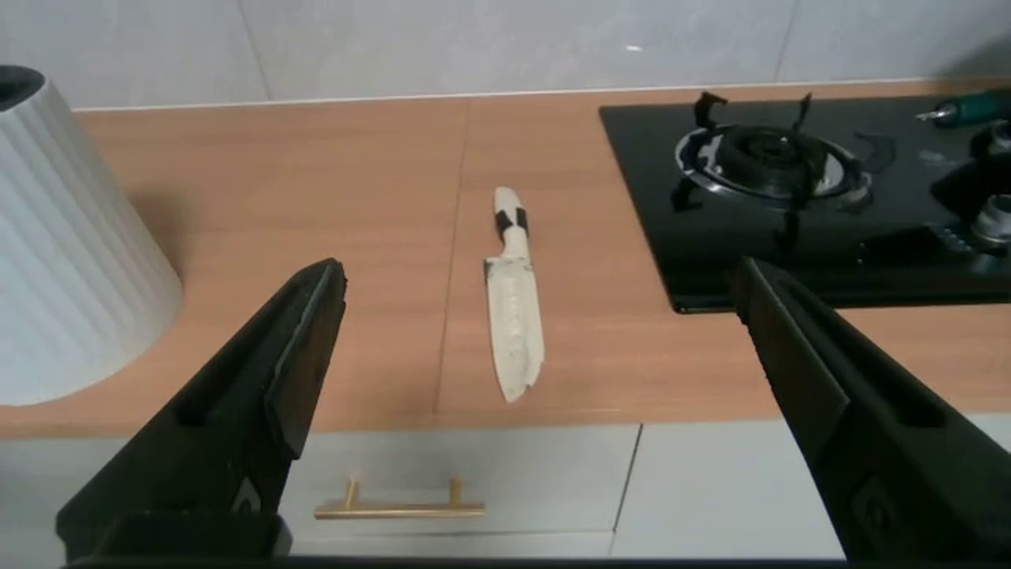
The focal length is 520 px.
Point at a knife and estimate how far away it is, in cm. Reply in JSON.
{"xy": [514, 301], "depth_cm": 40.9}
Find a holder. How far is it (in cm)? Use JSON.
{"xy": [63, 237], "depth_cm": 34.9}
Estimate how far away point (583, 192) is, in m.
0.530
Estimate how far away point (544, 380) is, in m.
0.369
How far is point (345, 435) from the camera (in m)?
0.359
